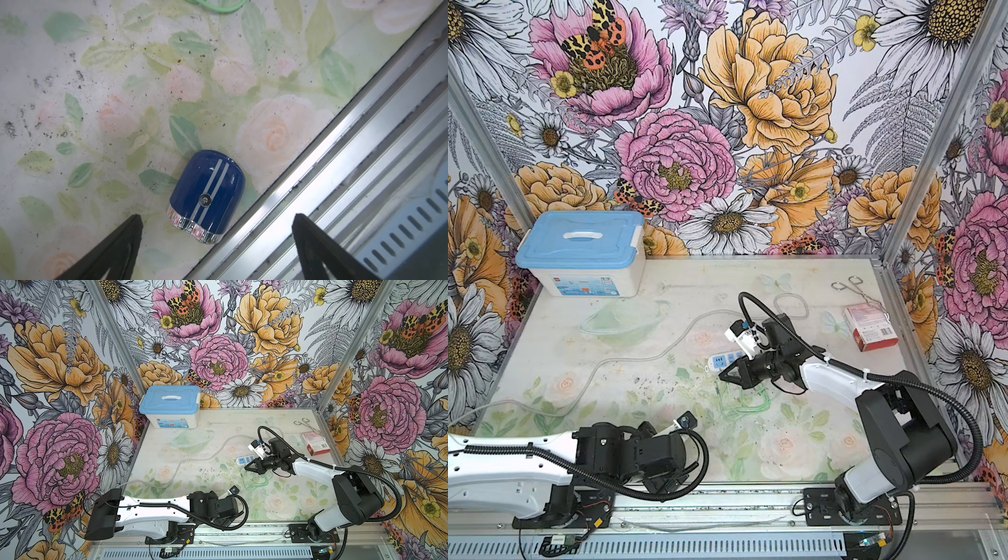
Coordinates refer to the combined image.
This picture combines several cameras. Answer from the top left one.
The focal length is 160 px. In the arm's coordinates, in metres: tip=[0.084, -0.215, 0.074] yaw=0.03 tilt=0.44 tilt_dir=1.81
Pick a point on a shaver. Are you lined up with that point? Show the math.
Shaver: at (208, 194)
Where the gripper would land: (222, 204)
Error right in the image ≈ -0.011 m
Error up in the image ≈ 0.007 m
Image right, in the arm's axes = (cos(yaw), sin(yaw)) = (cos(0.03), sin(0.03)) = (1.000, 0.030)
Image up, in the arm's axes = (-sin(yaw), cos(yaw)) = (-0.030, 1.000)
Move = error right × image right + error up × image up = -0.011 × (1.000, 0.030) + 0.007 × (-0.030, 1.000) = (-0.011, 0.007) m
New position = tip + move = (0.084, -0.215) + (-0.011, 0.007) = (0.073, -0.208) m
Length of the move = √((-0.011)² + 0.007²) = 0.013 m
Lined up (within 0.02 m)? 0.013 < 0.02, so yes
